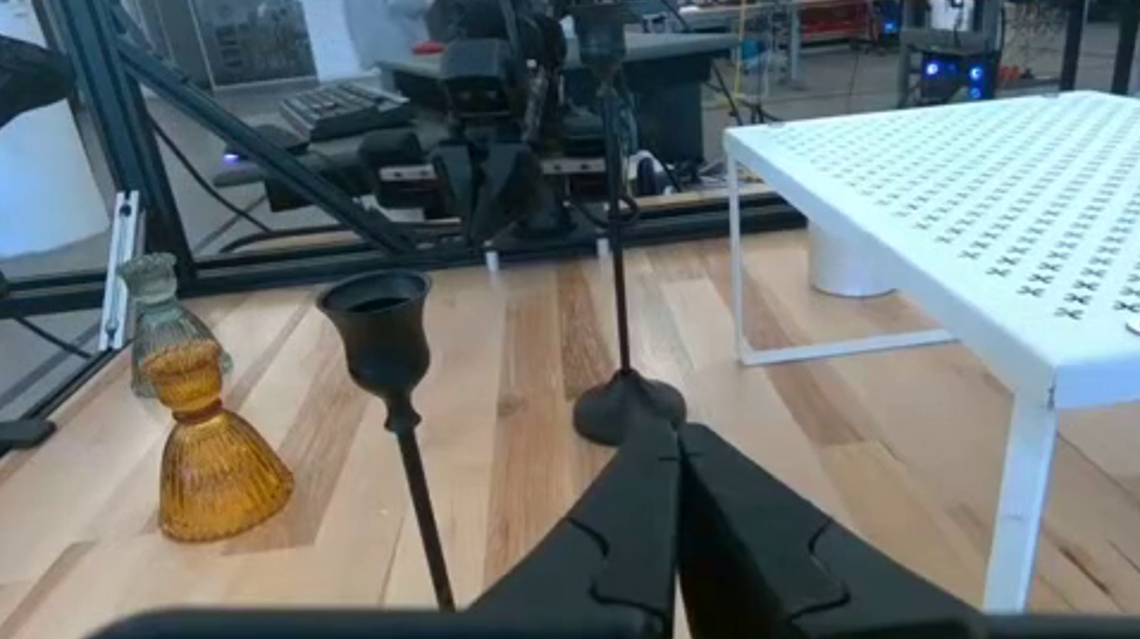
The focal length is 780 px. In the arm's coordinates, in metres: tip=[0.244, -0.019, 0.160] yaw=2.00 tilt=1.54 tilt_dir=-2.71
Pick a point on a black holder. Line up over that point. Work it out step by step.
Black holder: pixel (375, 304)
Spot straight below the gripper: below the picture
Gap right in the picture ≈ -0.075 m
Gap up in the picture ≈ 0.106 m
Picture right, in the arm's axes = (cos(yaw), sin(yaw)) = (cos(2.00), sin(2.00)) = (-0.416, 0.909)
Picture up, in the arm's axes = (-sin(yaw), cos(yaw)) = (-0.909, -0.416)
Move = gap right · picture right + gap up · picture up = -0.075 · (-0.416, 0.909) + 0.106 · (-0.909, -0.416) = (-0.065, -0.112) m
Goal = tip + move = (0.244, -0.019) + (-0.065, -0.112) = (0.179, -0.131) m
Distance to move = √((-0.065)² + (-0.112)²) = 0.129 m
Lined up already (within 0.02 m)? 0.129 ≥ 0.02, so no
